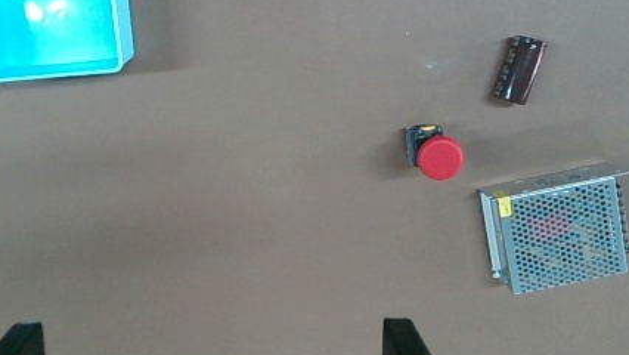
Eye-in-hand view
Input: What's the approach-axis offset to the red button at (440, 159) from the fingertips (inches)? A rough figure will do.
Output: 13
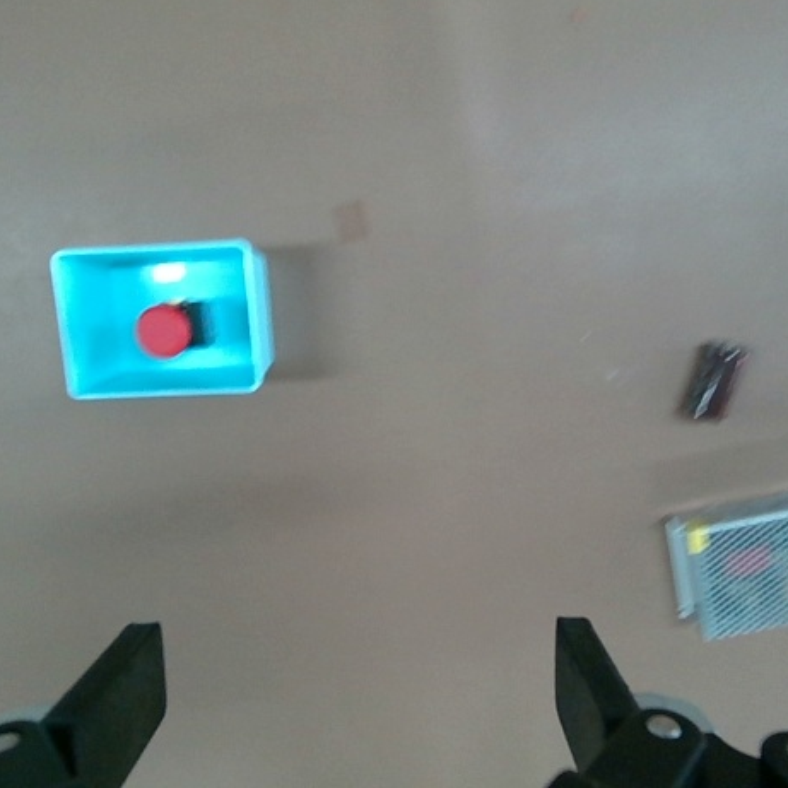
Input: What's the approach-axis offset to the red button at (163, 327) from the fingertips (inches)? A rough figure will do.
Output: 12
